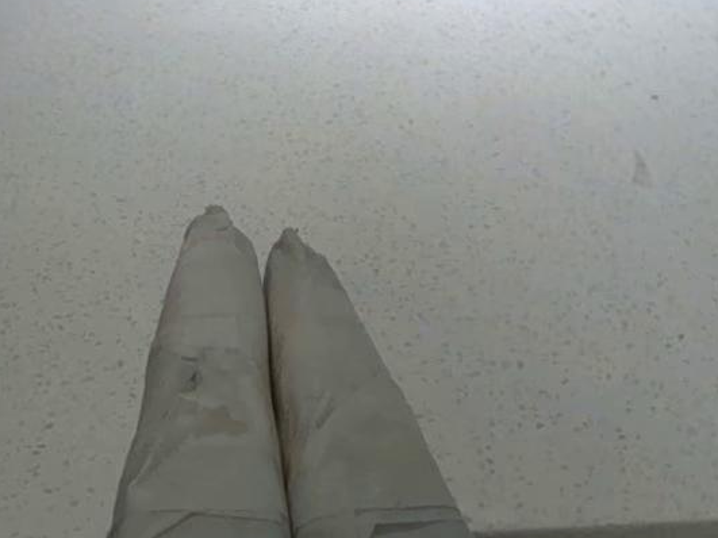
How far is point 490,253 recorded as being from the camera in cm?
49.0

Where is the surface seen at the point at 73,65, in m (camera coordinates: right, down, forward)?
(-0.205, -0.148, 0.614)

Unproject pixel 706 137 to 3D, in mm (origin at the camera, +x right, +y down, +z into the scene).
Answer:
(209, -80, 596)

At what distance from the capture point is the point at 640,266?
493 mm

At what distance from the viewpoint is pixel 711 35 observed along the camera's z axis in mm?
702

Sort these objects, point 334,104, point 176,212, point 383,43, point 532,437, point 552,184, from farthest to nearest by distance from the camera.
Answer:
1. point 383,43
2. point 334,104
3. point 552,184
4. point 176,212
5. point 532,437

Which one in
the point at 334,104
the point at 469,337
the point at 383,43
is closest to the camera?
the point at 469,337

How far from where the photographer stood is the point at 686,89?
639mm

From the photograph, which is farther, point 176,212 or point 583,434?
point 176,212

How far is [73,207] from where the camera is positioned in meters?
0.491

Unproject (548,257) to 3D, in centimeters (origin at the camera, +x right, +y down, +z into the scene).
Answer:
(9.7, -0.5, 49.2)

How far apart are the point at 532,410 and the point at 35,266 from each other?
0.852 ft

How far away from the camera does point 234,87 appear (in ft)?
1.984

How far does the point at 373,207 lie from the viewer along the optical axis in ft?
1.684

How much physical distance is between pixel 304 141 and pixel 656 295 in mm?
221

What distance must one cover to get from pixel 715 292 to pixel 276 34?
0.356m

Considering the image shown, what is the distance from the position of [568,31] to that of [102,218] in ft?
1.275

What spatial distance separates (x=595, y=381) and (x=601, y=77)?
0.947 feet

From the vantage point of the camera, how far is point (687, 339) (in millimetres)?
454

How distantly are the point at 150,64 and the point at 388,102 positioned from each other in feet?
0.566

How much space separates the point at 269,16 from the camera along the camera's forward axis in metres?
0.690

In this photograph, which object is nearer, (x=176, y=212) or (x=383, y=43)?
(x=176, y=212)

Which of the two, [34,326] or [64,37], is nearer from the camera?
[34,326]
